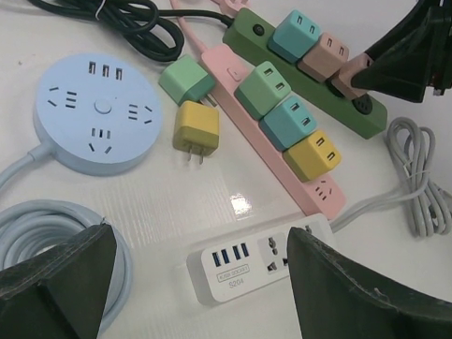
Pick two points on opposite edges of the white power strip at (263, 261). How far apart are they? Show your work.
Actual span ~ 4.7 cm
Edges: (253, 233), (271, 282)
Span in pixels = sqrt((271 - 253)**2 + (282 - 233)**2) = 52 px
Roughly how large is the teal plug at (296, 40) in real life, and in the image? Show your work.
Actual span ~ 4.4 cm
Edges: (278, 25), (309, 50)
Span in pixels = sqrt((309 - 278)**2 + (50 - 25)**2) = 40 px
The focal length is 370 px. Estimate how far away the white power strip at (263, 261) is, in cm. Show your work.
Depth = focal length * actual span / span in pixels = 370 * 4.7 / 52 = 33.4 cm
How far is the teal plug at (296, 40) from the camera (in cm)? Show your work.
Depth = focal length * actual span / span in pixels = 370 * 4.4 / 40 = 40.7 cm
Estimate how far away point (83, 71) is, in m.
0.319
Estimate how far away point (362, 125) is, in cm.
48.9
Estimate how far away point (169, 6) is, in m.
0.426
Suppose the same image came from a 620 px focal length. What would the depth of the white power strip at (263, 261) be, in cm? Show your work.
Depth = focal length * actual span / span in pixels = 620 * 4.7 / 52 = 56.0 cm
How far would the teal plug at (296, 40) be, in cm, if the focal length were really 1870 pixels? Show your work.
Depth = focal length * actual span / span in pixels = 1870 * 4.4 / 40 = 205.7 cm
